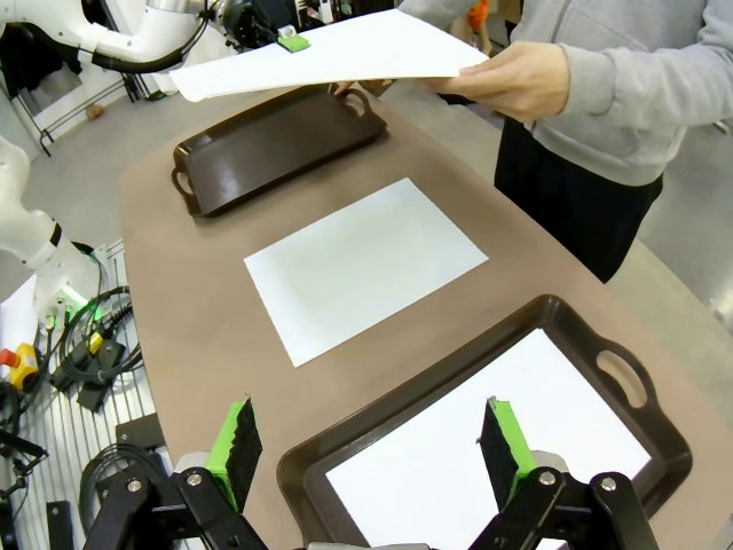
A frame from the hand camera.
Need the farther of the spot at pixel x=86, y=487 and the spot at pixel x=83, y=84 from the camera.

spot at pixel x=83, y=84

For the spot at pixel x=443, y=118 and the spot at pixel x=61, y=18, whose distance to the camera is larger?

spot at pixel x=443, y=118

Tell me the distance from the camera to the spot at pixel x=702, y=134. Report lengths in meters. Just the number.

1.958

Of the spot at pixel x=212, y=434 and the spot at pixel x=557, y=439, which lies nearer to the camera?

spot at pixel x=557, y=439

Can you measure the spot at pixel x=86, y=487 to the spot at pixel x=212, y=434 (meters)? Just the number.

0.370

